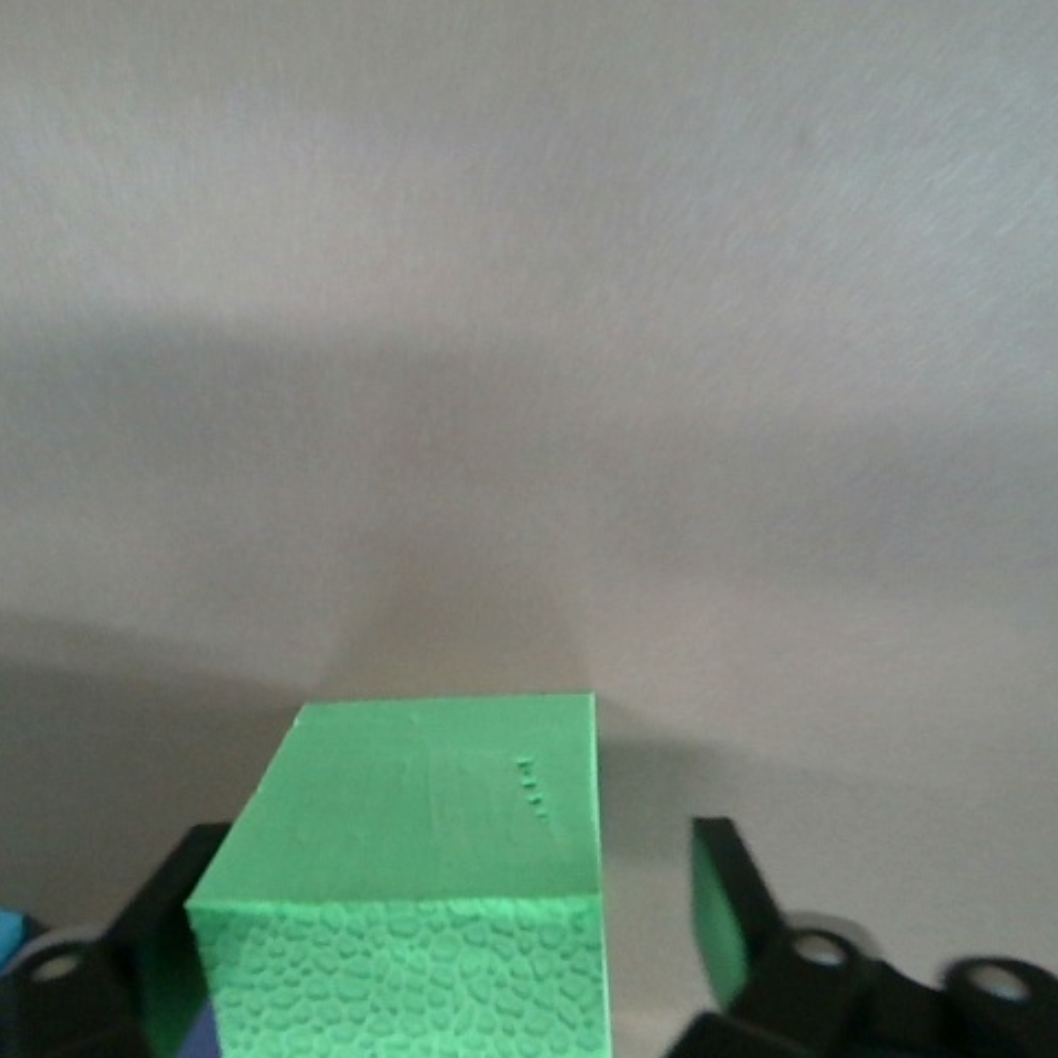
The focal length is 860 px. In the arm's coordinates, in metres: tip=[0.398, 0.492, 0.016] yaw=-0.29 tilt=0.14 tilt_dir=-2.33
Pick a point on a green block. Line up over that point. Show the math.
Green block: at (404, 880)
Going straight down, the gripper lands at: (465, 842)
Gap right in the picture: about -0.004 m
Gap up in the picture: about 0.018 m (as if seen from straight overhead; perspective puts the point's pixel below the landing spot)
Picture right, in the arm's axes = (cos(yaw), sin(yaw)) = (cos(-0.29), sin(-0.29)) = (0.958, -0.286)
Picture up, in the arm's axes = (-sin(yaw), cos(yaw)) = (0.286, 0.958)
Move = gap right * picture right + gap up * picture up = -0.004 * (0.958, -0.286) + 0.018 * (0.286, 0.958) = (0.001, 0.018) m
New position = tip + move = (0.398, 0.492) + (0.001, 0.018) = (0.399, 0.510) m
Distance to move = sqrt(0.001^2 + 0.018^2) = 0.018 m
Already lined up (within 0.02 m)? 0.018 < 0.02, so yes
